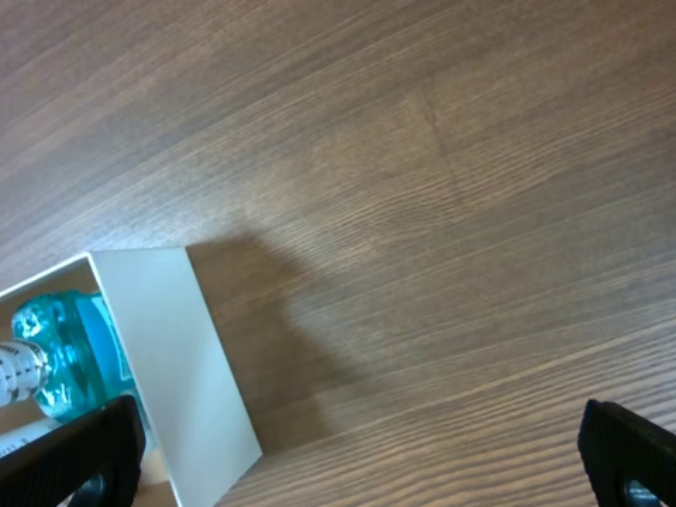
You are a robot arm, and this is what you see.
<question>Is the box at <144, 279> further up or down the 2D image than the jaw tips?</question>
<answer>The box at <144, 279> is further up in the 2D image.</answer>
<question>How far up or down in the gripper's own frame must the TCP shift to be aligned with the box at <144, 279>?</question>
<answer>For the arm to point straight at the box at <144, 279>, its up/down shift in the gripper's own frame is 8.0 cm down.</answer>
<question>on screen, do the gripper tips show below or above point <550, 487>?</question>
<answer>The gripper tips appear above point <550, 487> in the camera image.</answer>
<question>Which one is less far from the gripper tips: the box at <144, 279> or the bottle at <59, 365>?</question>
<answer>That would be the bottle.</answer>
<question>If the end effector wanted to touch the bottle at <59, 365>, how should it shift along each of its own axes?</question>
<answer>The gripper should go 17.6 cm to the left, 9.2 cm down and 13.1 cm forward.</answer>
